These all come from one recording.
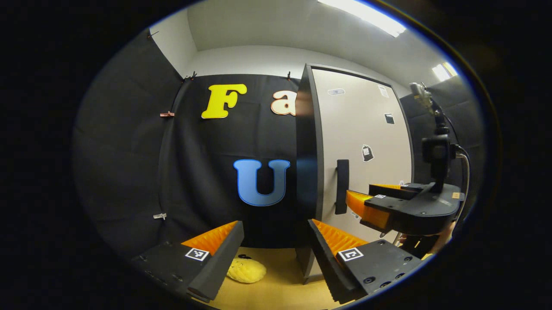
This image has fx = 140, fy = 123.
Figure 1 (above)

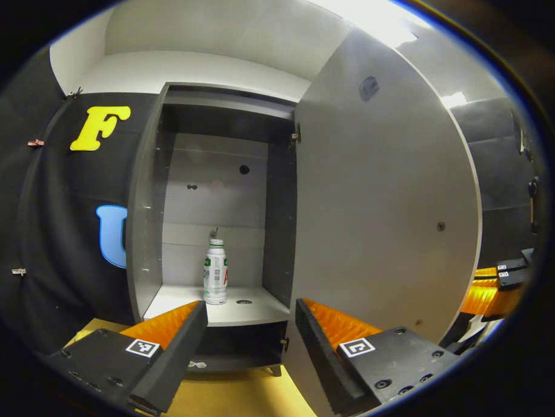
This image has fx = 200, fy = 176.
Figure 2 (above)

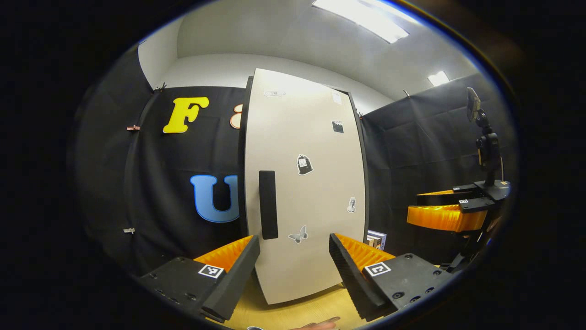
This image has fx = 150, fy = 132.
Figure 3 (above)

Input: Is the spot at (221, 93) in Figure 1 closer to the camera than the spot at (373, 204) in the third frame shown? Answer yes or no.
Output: Yes.
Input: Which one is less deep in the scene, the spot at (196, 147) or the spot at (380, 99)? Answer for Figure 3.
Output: spot at (196, 147)
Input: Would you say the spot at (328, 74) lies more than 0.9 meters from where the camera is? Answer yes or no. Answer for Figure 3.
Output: Yes.
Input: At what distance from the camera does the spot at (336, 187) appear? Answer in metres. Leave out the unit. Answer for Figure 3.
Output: 0.385
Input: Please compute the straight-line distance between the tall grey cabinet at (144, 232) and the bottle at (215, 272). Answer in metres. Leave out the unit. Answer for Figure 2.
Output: 0.219
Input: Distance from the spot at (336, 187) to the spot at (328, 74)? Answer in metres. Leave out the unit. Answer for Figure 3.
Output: 1.848
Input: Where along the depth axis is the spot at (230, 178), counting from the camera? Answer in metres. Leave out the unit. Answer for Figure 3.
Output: 0.777
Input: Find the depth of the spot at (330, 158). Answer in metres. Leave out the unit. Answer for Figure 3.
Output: 0.393
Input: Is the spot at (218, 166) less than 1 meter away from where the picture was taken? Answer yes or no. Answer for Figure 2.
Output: Yes.
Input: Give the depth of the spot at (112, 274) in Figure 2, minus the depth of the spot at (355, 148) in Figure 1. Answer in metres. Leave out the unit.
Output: 0.249
